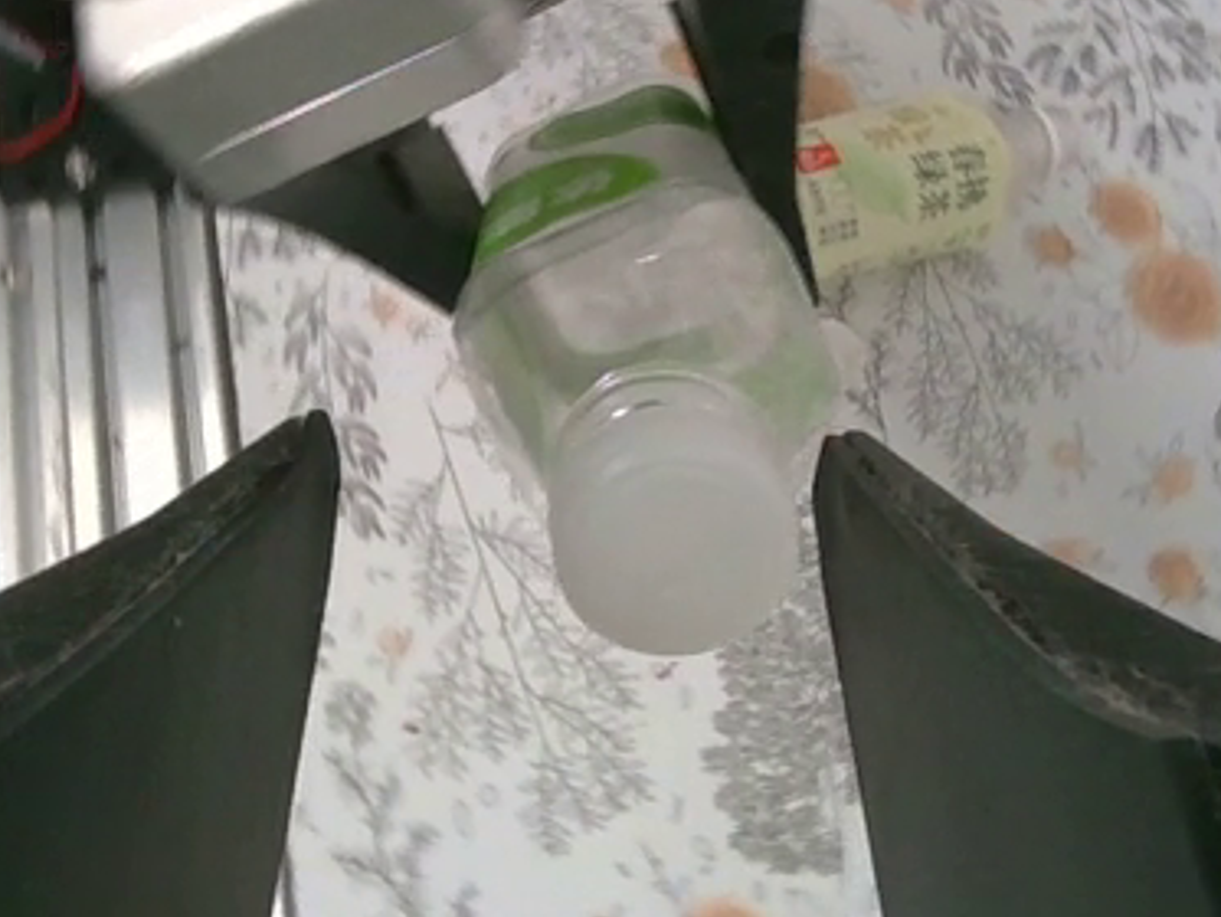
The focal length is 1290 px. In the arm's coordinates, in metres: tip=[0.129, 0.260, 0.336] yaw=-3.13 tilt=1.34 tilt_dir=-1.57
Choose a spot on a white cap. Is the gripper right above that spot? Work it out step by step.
White cap: pixel (672, 522)
Spot straight below the gripper: (570, 506)
Error right in the picture: about 0.013 m
Error up in the picture: about -0.001 m
Picture right, in the arm's axes = (cos(yaw), sin(yaw)) = (cos(-3.13), sin(-3.13)) = (-1.000, -0.012)
Picture up, in the arm's axes = (-sin(yaw), cos(yaw)) = (0.012, -1.000)
Move = error right * picture right + error up * picture up = 0.013 * (-1.000, -0.012) + (-0.001) * (0.012, -1.000) = (-0.013, 0.001) m
Goal = tip + move = (0.129, 0.260) + (-0.013, 0.001) = (0.116, 0.261) m
Length of the move = sqrt((-0.013)^2 + 0.001^2) = 0.013 m
Lined up (within 0.02 m)? 0.013 < 0.02, so yes
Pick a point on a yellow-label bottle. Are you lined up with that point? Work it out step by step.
Yellow-label bottle: pixel (905, 181)
Spot straight below the gripper: (570, 506)
Error right in the picture: about 0.127 m
Error up in the picture: about 0.206 m
Picture right, in the arm's axes = (cos(yaw), sin(yaw)) = (cos(-3.13), sin(-3.13)) = (-1.000, -0.012)
Picture up, in the arm's axes = (-sin(yaw), cos(yaw)) = (0.012, -1.000)
Move = error right * picture right + error up * picture up = 0.127 * (-1.000, -0.012) + 0.206 * (0.012, -1.000) = (-0.125, -0.208) m
Goal = tip + move = (0.129, 0.260) + (-0.125, -0.208) = (0.004, 0.052) m
Length of the move = sqrt((-0.125)^2 + (-0.208)^2) = 0.243 m
Lined up (within 0.02 m)? 0.243 >= 0.02, so no
